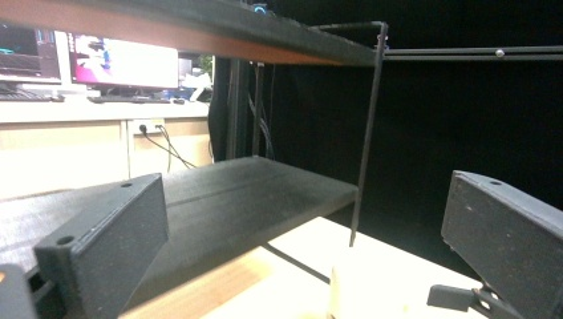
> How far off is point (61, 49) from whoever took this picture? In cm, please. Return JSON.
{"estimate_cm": 166.0}
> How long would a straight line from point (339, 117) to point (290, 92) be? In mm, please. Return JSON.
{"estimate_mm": 317}
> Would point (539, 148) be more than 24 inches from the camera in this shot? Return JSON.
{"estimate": true}
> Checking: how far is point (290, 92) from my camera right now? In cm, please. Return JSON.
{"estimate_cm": 147.9}
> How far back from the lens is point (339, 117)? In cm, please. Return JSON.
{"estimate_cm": 130.8}
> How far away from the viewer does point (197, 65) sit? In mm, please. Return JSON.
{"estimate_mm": 2247}
